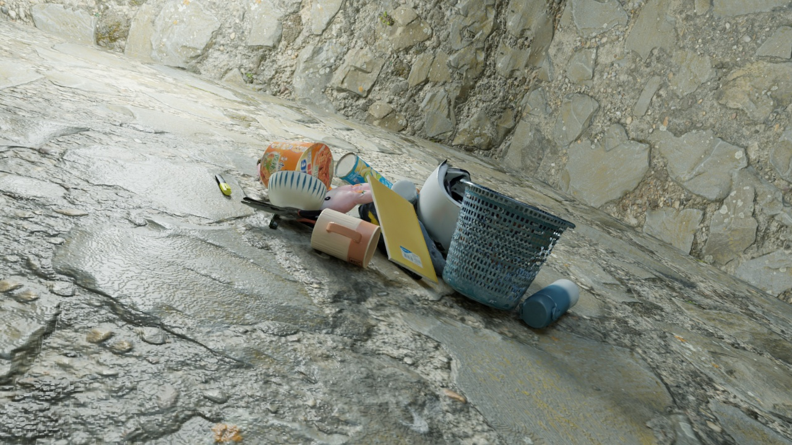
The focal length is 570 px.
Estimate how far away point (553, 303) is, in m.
1.073
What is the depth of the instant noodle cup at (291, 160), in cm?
128.2
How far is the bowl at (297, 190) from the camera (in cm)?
112.9
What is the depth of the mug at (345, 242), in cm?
102.0
